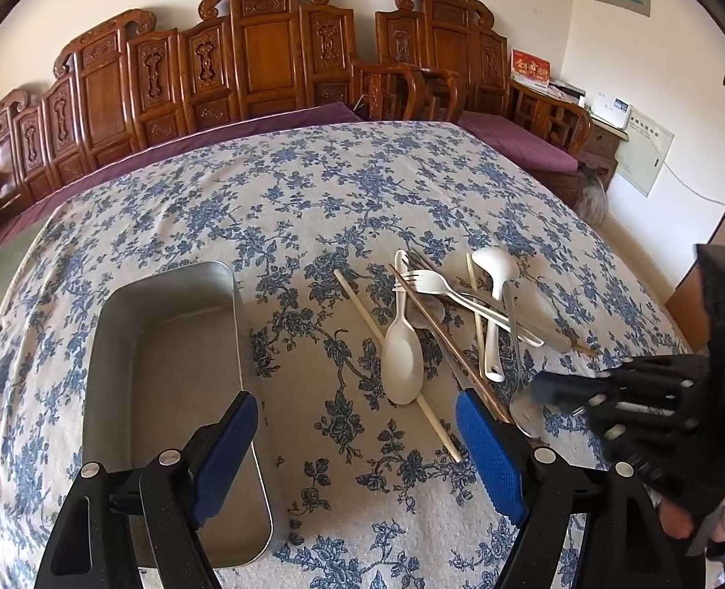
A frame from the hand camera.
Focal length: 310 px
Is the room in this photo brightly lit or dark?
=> Brightly lit
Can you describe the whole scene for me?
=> A table covered with a white cloth with blue flowers holds an empty metal tray and a loose pile of spoons, chopsticks and other utensils. Black gripper fingers with blue pads reach in from the bottom edge, and another black device is at the right. Carved wooden seating with purple cushions stands behind the table.
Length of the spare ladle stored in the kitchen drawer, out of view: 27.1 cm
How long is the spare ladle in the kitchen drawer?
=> 27.1 cm
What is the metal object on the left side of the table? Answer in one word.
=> Tray
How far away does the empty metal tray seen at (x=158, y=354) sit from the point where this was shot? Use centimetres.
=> approximately 21.6 cm
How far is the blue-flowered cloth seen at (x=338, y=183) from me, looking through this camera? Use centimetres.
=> approximately 40.7 cm
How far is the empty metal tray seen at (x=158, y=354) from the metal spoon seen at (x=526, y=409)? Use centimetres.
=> approximately 30.4 cm
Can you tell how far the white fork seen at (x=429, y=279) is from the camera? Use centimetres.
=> approximately 25.3 cm
